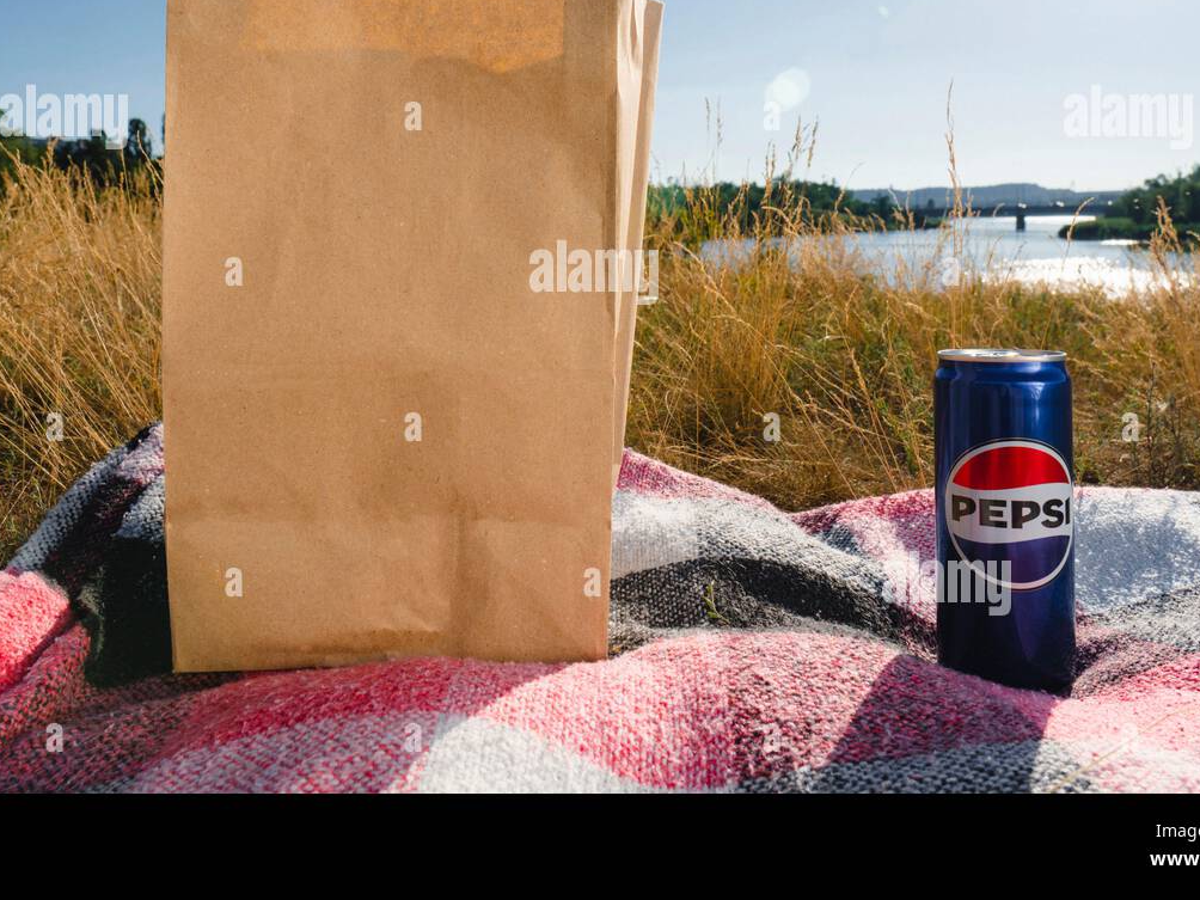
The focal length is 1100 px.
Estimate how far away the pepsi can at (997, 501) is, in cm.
46.2
